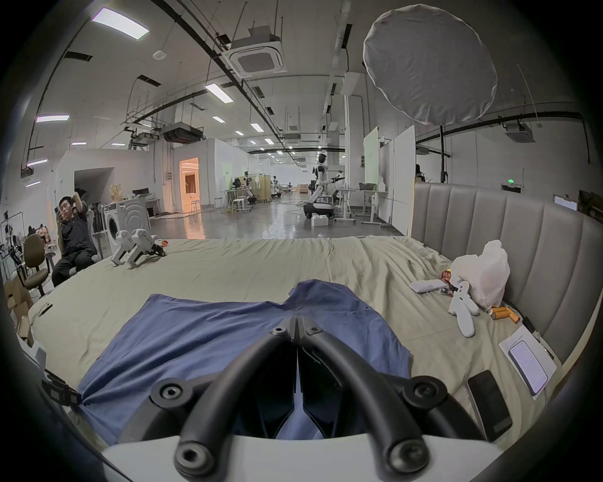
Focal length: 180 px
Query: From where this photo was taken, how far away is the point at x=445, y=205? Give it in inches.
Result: approx. 25.6 inches
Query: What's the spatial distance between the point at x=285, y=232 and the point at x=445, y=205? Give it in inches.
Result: approx. 108.4 inches
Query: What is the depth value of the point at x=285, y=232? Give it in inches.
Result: approx. 127.1 inches
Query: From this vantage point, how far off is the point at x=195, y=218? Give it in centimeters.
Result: approx. 499.2 centimeters
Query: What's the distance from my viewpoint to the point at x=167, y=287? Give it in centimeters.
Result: approx. 49.7 centimeters
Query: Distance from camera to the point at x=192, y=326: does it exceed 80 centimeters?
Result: no
